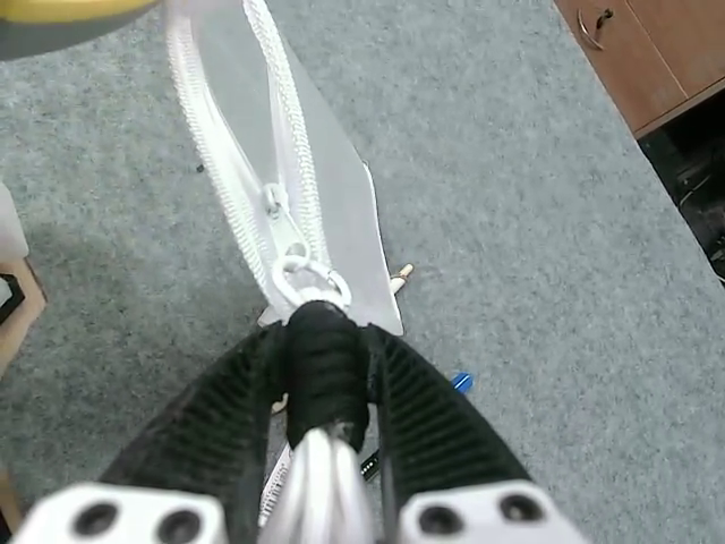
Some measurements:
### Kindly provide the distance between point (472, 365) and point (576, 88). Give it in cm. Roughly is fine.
28 cm

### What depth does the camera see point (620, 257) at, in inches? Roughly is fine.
17 in

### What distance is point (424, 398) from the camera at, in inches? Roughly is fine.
4 in

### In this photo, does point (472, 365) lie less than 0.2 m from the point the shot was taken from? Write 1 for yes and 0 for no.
0

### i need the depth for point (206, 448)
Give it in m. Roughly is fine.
0.09 m

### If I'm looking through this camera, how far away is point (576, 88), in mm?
464 mm

